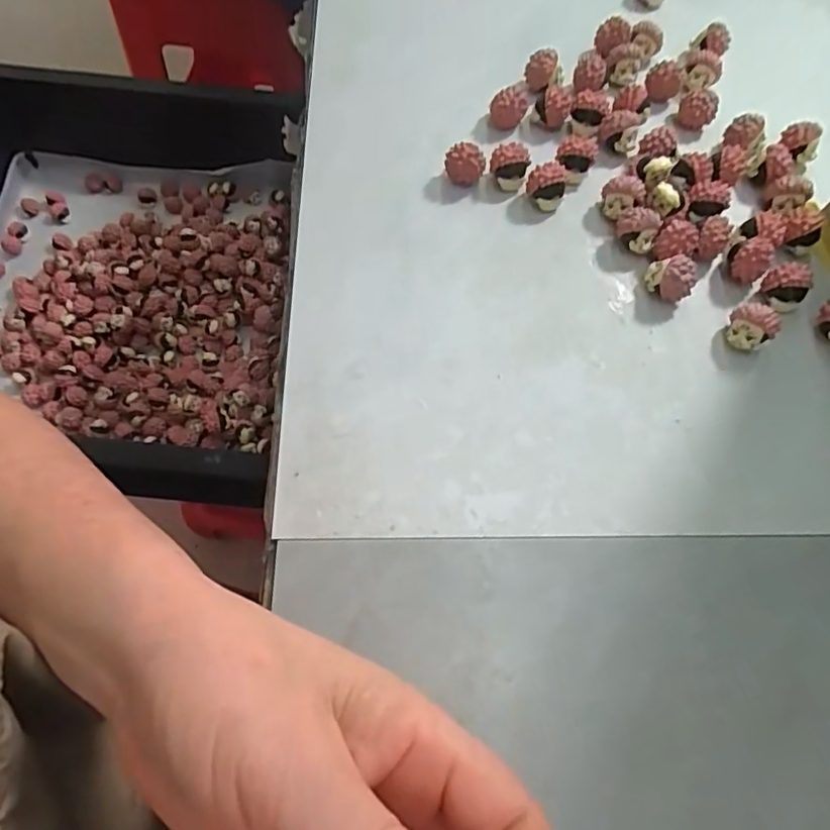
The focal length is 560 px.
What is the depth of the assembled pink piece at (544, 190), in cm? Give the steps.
Endpoints: (549, 161), (549, 213)
Physical size ~ 2.6 cm
Apparent size = 213 - 161 = 52 px
Depth = focal length * physical size / apparent size = 560 * 2.6 / 52 = 28.0 cm
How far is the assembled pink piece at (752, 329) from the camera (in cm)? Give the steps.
Endpoints: (725, 326), (780, 326)
Physical size ~ 2.5 cm
Apparent size = 780 - 725 = 55 px
Depth = focal length * physical size / apparent size = 560 * 2.5 / 55 = 25.5 cm
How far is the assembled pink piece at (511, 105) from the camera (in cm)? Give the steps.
Endpoints: (508, 86), (508, 131)
Physical size ~ 2.5 cm
Apparent size = 131 - 86 = 45 px
Depth = focal length * physical size / apparent size = 560 * 2.5 / 45 = 31.1 cm
